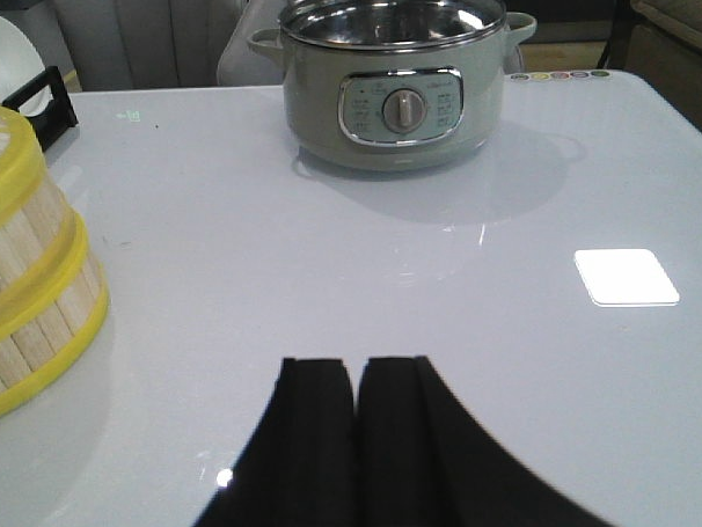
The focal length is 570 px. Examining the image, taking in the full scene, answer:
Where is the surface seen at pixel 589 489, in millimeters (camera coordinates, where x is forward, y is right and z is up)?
(323, 132, -125)

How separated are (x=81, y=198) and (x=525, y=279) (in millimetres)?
458

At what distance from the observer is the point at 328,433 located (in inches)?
3.77

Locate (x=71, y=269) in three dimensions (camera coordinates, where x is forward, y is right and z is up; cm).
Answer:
(41.0, -20.0, -0.4)

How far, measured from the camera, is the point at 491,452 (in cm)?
8.9

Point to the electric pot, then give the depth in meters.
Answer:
[394, 79], 0.519 meters

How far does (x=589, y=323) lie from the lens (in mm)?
416

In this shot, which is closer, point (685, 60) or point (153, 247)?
point (153, 247)

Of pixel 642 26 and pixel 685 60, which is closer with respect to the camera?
pixel 685 60

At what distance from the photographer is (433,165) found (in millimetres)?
587

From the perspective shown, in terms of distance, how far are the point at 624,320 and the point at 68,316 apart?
39.8 cm

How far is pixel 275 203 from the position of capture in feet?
1.90

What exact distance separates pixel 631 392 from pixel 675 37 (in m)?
1.30

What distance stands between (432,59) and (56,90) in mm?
491

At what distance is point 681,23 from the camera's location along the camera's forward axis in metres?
1.33

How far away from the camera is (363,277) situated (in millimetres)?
471

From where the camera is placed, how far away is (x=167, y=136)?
0.72m

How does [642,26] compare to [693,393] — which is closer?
[693,393]
